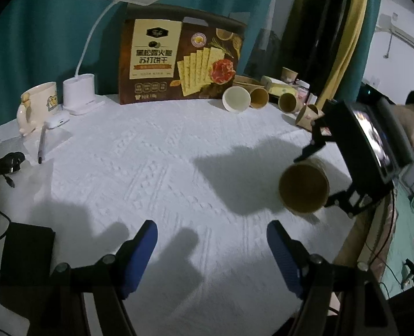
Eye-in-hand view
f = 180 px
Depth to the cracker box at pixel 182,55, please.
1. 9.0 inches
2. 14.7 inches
2
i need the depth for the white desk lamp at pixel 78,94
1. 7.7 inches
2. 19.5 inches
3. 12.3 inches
3
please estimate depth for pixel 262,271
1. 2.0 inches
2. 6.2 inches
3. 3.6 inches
2
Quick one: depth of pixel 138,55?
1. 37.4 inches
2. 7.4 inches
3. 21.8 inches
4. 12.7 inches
4
